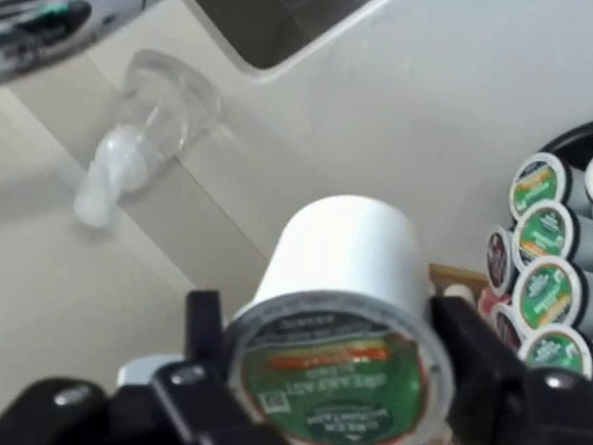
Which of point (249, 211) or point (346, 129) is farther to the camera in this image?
point (249, 211)

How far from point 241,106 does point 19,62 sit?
0.362m

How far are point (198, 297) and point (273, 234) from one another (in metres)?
0.525

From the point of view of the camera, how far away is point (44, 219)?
1.751ft

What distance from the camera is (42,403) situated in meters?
0.108

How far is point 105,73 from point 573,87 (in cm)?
35.1

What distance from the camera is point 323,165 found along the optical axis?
2.063 feet

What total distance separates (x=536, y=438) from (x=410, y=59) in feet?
1.585

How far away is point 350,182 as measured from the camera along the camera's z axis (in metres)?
0.634

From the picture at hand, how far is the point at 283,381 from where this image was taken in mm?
163

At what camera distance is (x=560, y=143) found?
0.566 meters

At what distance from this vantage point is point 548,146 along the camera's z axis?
576 mm

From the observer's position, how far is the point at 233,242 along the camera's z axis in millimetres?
672

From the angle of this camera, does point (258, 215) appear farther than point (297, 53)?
Yes

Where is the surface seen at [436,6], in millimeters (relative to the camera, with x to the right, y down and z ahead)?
(93, -147, 541)

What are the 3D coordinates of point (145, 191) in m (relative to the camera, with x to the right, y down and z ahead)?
(-0.123, -0.025, 0.602)

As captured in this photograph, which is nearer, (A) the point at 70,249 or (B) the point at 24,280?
(B) the point at 24,280
